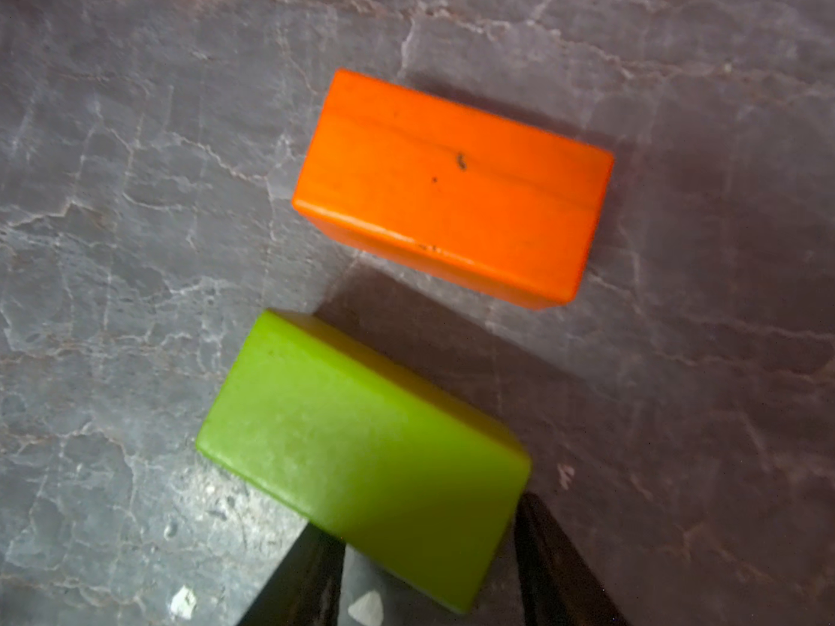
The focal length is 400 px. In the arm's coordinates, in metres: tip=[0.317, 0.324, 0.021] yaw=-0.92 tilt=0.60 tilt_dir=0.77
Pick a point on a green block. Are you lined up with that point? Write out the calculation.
Green block: at (361, 460)
Going straight down, the gripper lands at: (428, 524)
Offset right in the picture ≈ -0.011 m
Offset up in the picture ≈ 0.018 m
Picture right, in the arm's axes = (cos(yaw), sin(yaw)) = (cos(-0.92), sin(-0.92)) = (0.606, -0.796)
Picture up, in the arm's axes = (-sin(yaw), cos(yaw)) = (0.796, 0.606)
Move = offset right × picture right + offset up × picture up = -0.011 × (0.606, -0.796) + 0.018 × (0.796, 0.606) = (0.008, 0.020) m
Target = tip + move = (0.317, 0.324) + (0.008, 0.020) = (0.325, 0.344) m
Length of the move = √(0.008² + 0.020²) = 0.022 m
Lined up (within 0.02 m)? 0.022 ≥ 0.02, so no
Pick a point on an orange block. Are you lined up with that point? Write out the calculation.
Orange block: at (454, 185)
Going straight down, the gripper lands at: (428, 524)
Offset right in the picture ≈ 0.006 m
Offset up in the picture ≈ 0.068 m
Picture right, in the arm's axes = (cos(yaw), sin(yaw)) = (cos(-0.92), sin(-0.92)) = (0.606, -0.796)
Picture up, in the arm's axes = (-sin(yaw), cos(yaw)) = (0.796, 0.606)
Move = offset right × picture right + offset up × picture up = 0.006 × (0.606, -0.796) + 0.068 × (0.796, 0.606) = (0.058, 0.036) m
Target = tip + move = (0.317, 0.324) + (0.058, 0.036) = (0.375, 0.360) m
Length of the move = √(0.058² + 0.036²) = 0.068 m
Lined up (within 0.02 m)? 0.068 ≥ 0.02, so no
